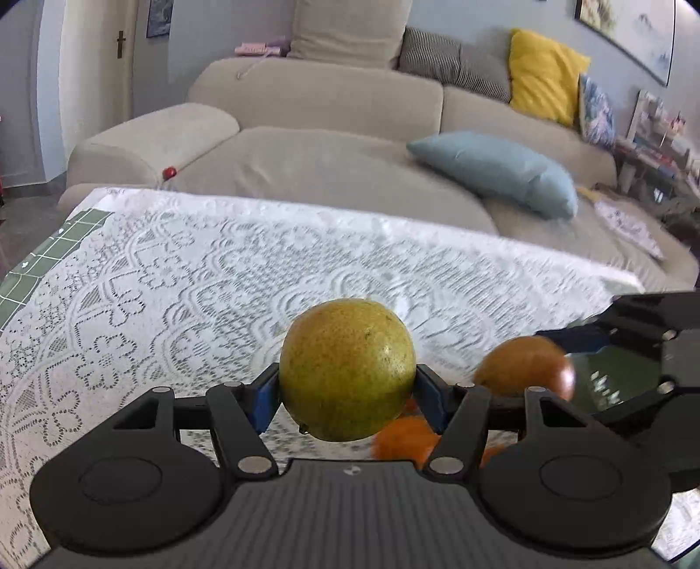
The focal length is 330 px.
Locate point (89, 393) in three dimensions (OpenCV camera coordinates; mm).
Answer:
(-222, 86, 200)

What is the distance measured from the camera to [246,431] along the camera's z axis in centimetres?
7.3

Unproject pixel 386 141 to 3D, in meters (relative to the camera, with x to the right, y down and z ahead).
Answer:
(0.105, -0.463, 0.928)

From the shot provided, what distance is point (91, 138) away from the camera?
54.8cm

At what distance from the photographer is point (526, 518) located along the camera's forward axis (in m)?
0.040

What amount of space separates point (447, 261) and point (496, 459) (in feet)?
1.364

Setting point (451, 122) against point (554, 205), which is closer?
point (554, 205)

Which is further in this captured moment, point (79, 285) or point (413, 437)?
point (79, 285)

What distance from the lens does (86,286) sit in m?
0.293

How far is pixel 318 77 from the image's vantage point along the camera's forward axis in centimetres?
101.8

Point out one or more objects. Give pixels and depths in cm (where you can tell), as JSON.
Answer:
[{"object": "beige sofa", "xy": [333, 145], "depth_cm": 80.6}, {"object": "small red ball", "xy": [169, 172], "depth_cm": 62.0}, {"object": "lace tablecloth", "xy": [219, 280]}, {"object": "light blue cushion", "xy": [494, 171], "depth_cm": 68.1}, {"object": "large yellow-green fruit", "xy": [348, 370], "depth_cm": 11.7}]

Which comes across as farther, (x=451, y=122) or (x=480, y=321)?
(x=451, y=122)

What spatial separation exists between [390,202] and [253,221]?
262mm

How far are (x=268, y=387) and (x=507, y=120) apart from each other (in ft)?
4.520

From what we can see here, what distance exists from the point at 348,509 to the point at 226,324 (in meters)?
0.274

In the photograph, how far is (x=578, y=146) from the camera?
1.101 metres

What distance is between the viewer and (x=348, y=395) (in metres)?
0.116

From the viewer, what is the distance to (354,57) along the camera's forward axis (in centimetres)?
101.7
